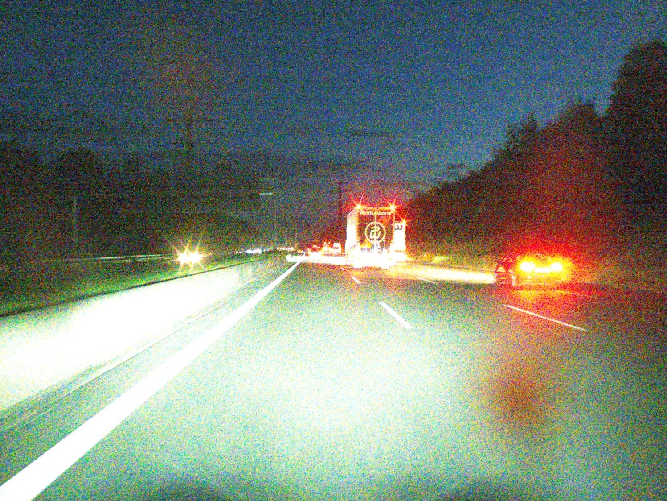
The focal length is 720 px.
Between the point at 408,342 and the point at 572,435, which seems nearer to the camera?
the point at 572,435

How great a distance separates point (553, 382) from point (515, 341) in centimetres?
401

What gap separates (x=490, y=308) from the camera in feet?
62.6

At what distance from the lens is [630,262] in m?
32.7

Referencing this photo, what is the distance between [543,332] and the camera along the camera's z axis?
13733mm

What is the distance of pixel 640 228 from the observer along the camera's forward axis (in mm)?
45178

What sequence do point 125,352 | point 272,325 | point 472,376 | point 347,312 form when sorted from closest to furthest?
point 472,376
point 125,352
point 272,325
point 347,312

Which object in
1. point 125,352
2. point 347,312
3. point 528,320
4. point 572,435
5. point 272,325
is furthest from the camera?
point 347,312

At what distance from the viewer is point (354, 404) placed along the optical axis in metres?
7.39

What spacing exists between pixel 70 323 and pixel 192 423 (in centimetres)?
323

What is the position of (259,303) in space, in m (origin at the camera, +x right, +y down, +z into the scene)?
(-2.06, 1.41, 20.21)

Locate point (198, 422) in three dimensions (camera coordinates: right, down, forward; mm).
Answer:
(-1216, 1481, 6505)

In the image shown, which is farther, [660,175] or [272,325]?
[660,175]

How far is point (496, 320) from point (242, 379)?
356 inches

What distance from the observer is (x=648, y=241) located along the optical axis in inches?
1603

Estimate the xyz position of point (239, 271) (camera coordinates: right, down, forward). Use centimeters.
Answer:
(-369, 80, 2815)

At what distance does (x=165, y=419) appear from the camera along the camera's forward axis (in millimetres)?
6602

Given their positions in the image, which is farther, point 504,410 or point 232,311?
point 232,311

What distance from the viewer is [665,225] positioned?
1562 inches

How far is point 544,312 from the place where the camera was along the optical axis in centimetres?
1798

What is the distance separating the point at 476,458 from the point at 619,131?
5428cm

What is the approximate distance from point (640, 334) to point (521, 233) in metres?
57.4

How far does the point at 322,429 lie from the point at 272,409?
857 mm
